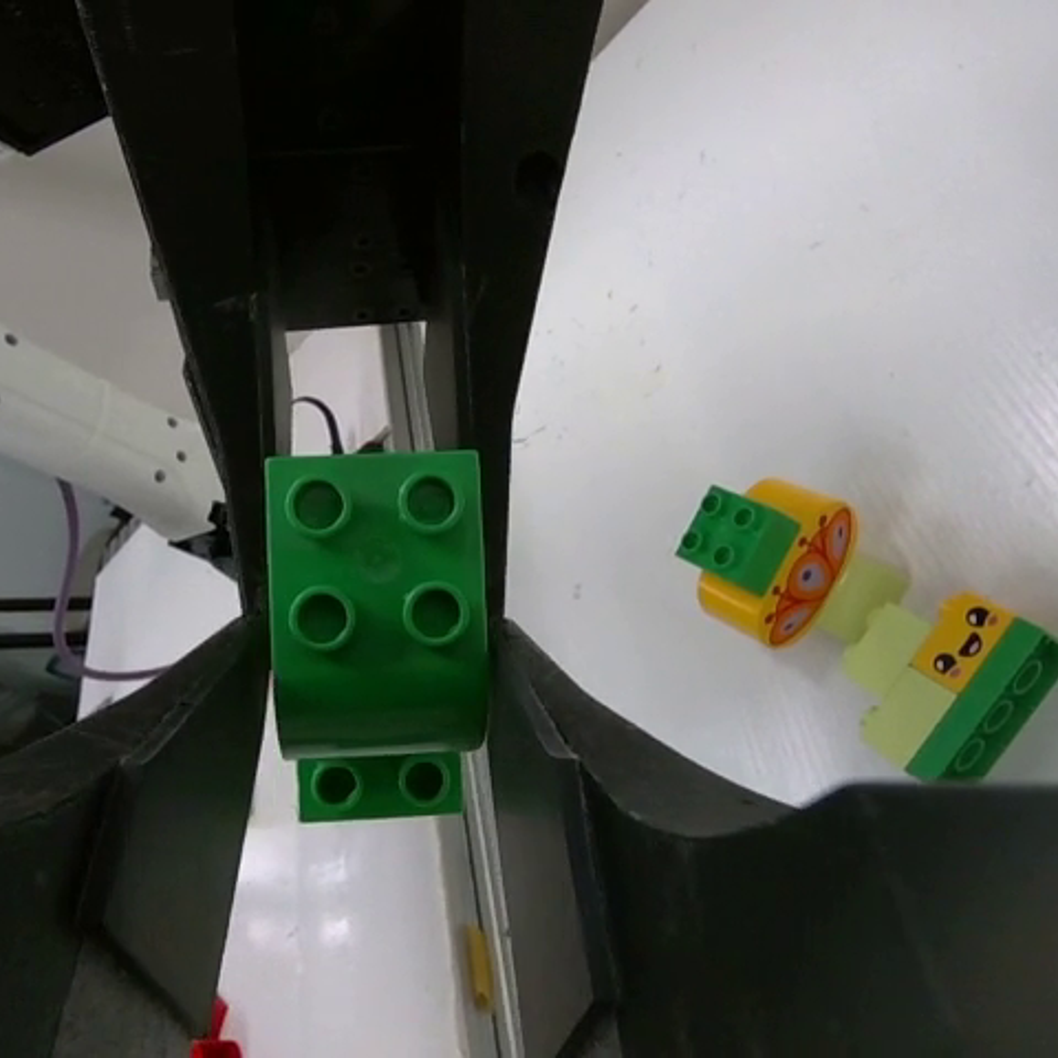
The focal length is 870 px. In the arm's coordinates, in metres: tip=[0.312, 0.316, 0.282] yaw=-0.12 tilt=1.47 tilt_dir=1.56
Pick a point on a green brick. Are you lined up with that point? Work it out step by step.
Green brick: pixel (380, 662)
Spot straight below the gripper: (963, 844)
Error right in the image: about 0.014 m (as if seen from straight overhead; perspective puts the point's pixel left of the landing spot)
Error up in the image: about -0.012 m (as if seen from straight overhead; perspective puts the point's pixel above the landing spot)
Image right, in the arm's axes = (cos(yaw), sin(yaw)) = (cos(-0.12), sin(-0.12)) = (0.993, -0.120)
Image up, in the arm's axes = (-sin(yaw), cos(yaw)) = (0.120, 0.993)
Move = error right * image right + error up * image up = 0.014 * (0.993, -0.120) + (-0.012) * (0.120, 0.993) = (0.012, -0.014) m
New position = tip + move = (0.312, 0.316) + (0.012, -0.014) = (0.324, 0.302) m
Length of the move = sqrt(0.012^2 + (-0.014)^2) = 0.018 m
Lined up (within 0.02 m)? 0.018 < 0.02, so yes
